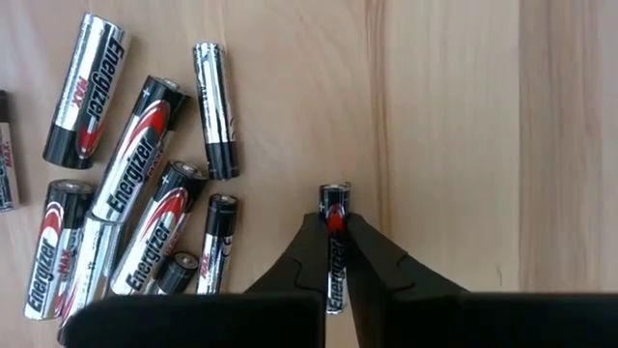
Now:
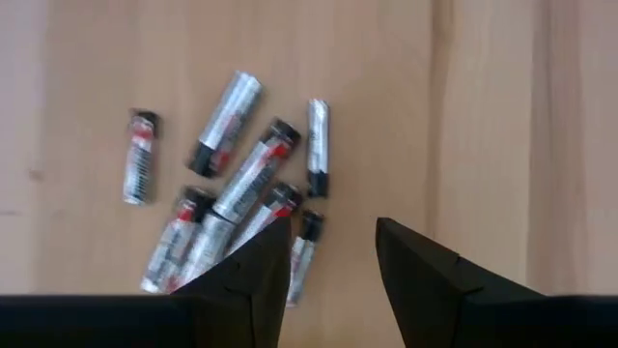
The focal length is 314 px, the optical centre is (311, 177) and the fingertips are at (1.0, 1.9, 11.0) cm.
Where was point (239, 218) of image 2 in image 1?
[124, 216]
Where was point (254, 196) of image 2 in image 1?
[138, 186]
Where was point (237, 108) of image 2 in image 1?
[89, 71]
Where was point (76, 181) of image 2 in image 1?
out of view
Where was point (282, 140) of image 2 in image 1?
[159, 109]
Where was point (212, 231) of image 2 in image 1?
[90, 238]
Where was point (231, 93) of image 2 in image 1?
[78, 50]
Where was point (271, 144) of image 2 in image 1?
[146, 116]
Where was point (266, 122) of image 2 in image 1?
[140, 83]
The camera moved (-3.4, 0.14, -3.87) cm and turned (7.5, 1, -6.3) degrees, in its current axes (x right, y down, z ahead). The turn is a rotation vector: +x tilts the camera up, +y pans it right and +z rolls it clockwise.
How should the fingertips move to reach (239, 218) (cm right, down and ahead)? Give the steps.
Same point in image 1: (124, 216)
Lens distortion: small
Without the rotation = (124, 216) rotated by (-7.5, -1, 6.3) degrees = (107, 237)
Parallax in x = 107 - 239 = -132 px
Pixels from centre = 107 - 311 = -204 px
Depth = (focal length × move right - pixels from centre × move ahead) / parallax = (314 × (-3.4) - (-204) × (-3.87)) / (-132) = (-1067.6 - 789.48) / (-132) = -1857.08 / (-132) = 14.1 cm
Right of the camera = (x - centre x) × depth / focal length = (239 - 311) × 14.1 / 314 = -3.2 cm
Down from the camera = (y - centre y) × depth / focal length = (218 - 177) × 14.1 / 314 = 1.8 cm
Offset = (right, down, depth) - fingertips = (-3.2, 1.8, 14.1) - (1.0, 1.9, 11.0) = (-4.2, -0.1, 3.1) cm
Would closing now pinch that exact spot? no
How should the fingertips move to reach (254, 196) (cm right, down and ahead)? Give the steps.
Same point in image 1: (138, 186)
Lens distortion: small
Without the rotation = (138, 186) rotated by (-7.5, -1, 6.3) degrees = (127, 208)
Parallax in x = 127 - 254 = -127 px
Pixels from centre = 127 - 311 = -184 px
Depth = (focal length × move right - pixels from centre × move ahead) / parallax = (314 × (-3.4) - (-184) × (-3.87)) / (-127) = (-1067.6 - 712.08) / (-127) = -1779.68 / (-127) = 14.0 cm
Right of the camera = (x - centre x) × depth / focal length = (254 - 311) × 14.0 / 314 = -2.5 cm
Down from the camera = (y - centre y) × depth / focal length = (196 - 177) × 14.0 / 314 = 0.8 cm
Offset = (right, down, depth) - fingertips = (-2.5, 0.8, 14.0) - (1.0, 1.9, 11.0) = (-3.5, -1.1, 3.0) cm
Would closing now pinch that exact spot? no
